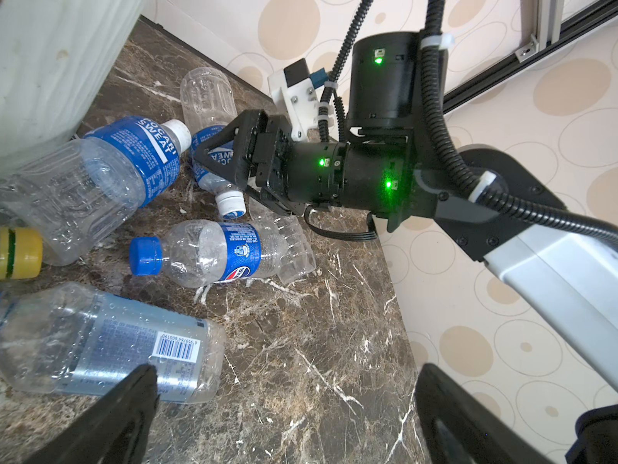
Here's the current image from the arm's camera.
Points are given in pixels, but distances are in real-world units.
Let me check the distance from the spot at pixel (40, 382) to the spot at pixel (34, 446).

5.9 cm

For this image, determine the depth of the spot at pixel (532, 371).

57.0 cm

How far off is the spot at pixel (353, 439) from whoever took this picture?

37.8 cm

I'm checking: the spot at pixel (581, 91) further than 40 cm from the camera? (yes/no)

yes

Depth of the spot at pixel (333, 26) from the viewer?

44.3 cm

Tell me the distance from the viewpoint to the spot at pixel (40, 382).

12.5 cm

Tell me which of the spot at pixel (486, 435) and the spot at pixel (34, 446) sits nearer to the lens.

the spot at pixel (486, 435)

